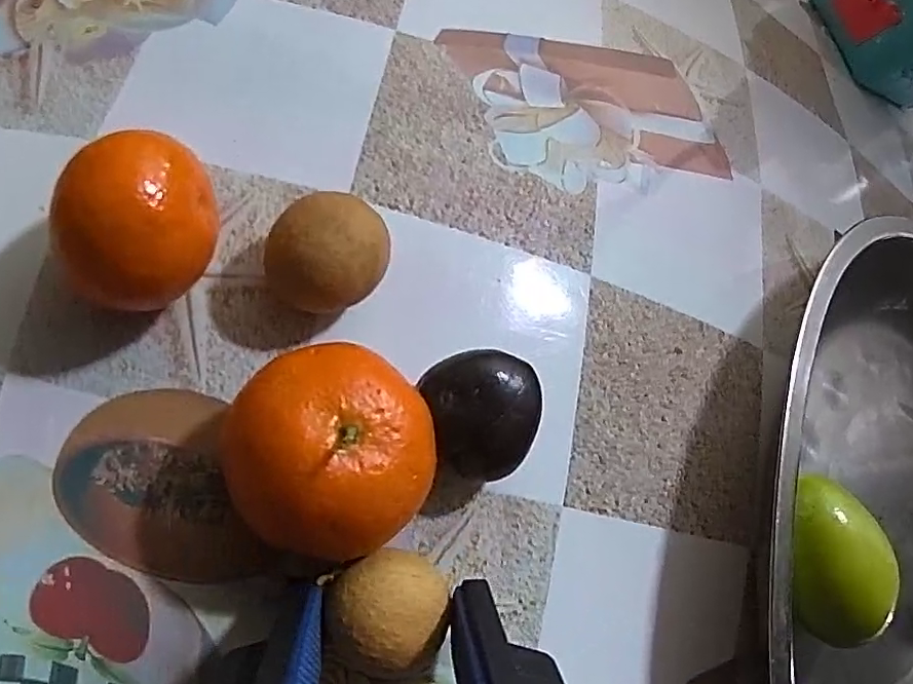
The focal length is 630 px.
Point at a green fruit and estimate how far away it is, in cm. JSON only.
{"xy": [844, 570], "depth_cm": 13.0}
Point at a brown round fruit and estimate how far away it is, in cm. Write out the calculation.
Position in the image: (331, 241)
Endpoints: (264, 252), (389, 252)
Size in pixels = 389 - 264 = 125 px
True size ≈ 2.6 cm
Distance from the camera = focal length * true size / size in pixels = 630 * 2.6 / 125 = 13.1 cm
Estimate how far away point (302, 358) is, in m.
0.11
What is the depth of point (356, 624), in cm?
11.4
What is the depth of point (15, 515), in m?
0.12
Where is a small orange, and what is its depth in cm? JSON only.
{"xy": [131, 209], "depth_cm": 10.2}
